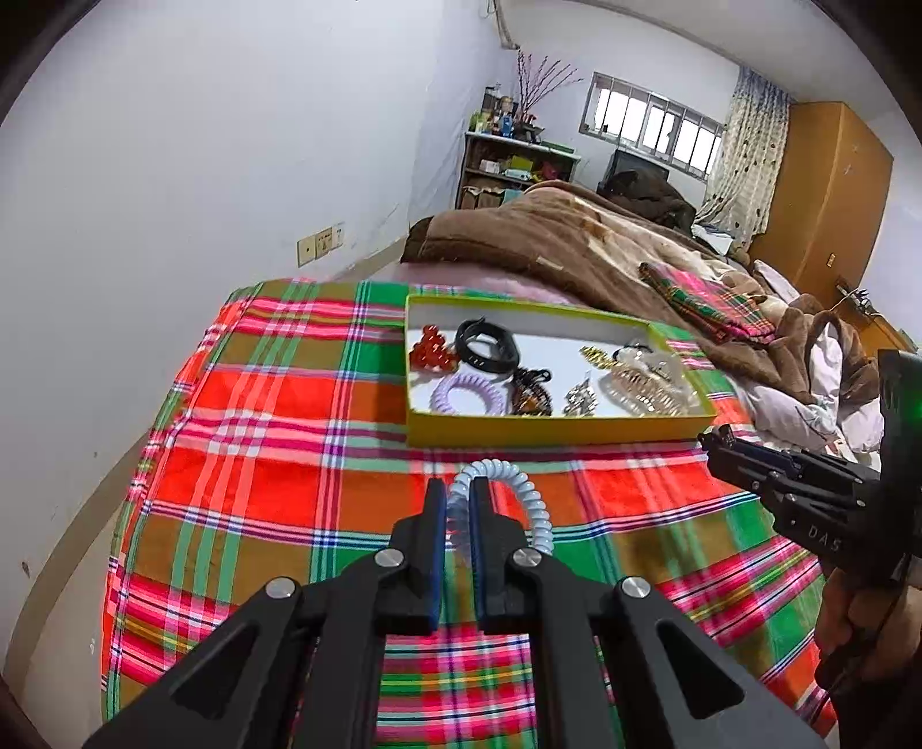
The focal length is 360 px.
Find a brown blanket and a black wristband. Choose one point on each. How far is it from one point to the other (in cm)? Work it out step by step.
Brown blanket: at (545, 245), depth ≈ 53.0 cm
Black wristband: at (504, 365), depth ≈ 28.1 cm
Offset in the image plane ≈ 24.7 cm
Depth offset = 53.0 - 28.1 = 24.9 cm
Straight-line distance = √(offset in the image plane² + depth offset²) = √(24.7² + 24.9²) = 35.1 cm
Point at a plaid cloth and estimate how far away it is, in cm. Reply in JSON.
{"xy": [276, 464], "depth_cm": 19.8}
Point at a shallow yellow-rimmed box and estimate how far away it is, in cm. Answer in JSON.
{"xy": [548, 334], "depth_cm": 35.5}
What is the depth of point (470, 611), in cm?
15.8
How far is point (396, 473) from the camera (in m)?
0.212
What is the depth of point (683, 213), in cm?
176.3
